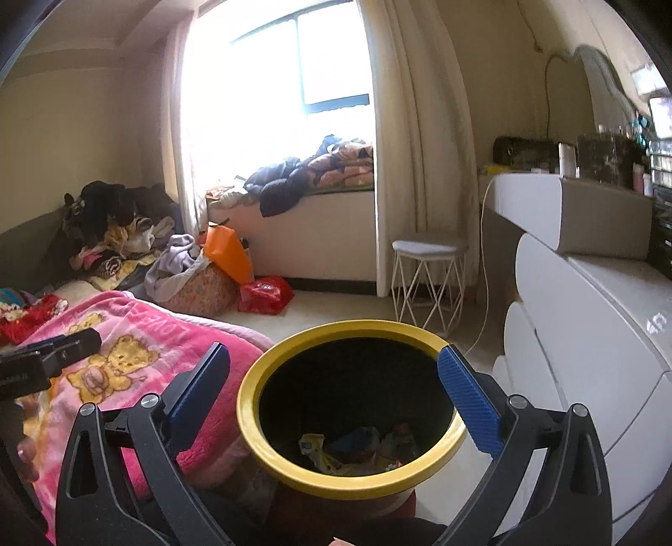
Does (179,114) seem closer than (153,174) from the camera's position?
Yes

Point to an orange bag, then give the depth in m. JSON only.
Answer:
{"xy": [226, 252], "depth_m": 1.550}

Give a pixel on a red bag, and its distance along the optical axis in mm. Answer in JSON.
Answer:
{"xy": [264, 294], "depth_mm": 1559}

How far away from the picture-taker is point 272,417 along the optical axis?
305 mm

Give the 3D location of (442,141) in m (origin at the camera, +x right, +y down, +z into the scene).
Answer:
(0.532, -0.662, 1.063)

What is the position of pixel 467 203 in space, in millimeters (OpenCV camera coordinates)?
(668, -367, 1140)

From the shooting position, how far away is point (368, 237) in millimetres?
1494

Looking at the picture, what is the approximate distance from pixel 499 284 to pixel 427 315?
1.506 ft

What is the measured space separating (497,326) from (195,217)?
215.1 cm

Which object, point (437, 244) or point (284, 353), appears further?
point (437, 244)

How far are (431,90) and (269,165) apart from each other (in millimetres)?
1180

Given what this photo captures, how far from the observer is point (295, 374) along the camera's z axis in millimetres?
357

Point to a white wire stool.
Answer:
(429, 269)

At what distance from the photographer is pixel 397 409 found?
0.378 m

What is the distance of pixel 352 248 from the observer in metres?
1.560

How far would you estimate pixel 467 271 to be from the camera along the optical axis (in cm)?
126.9

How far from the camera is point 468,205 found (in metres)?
1.140

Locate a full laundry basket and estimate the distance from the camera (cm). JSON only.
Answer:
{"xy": [197, 290], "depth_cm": 143.6}

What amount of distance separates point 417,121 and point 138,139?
9.408ft

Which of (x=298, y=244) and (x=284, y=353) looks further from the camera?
(x=298, y=244)

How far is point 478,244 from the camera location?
46.73 inches
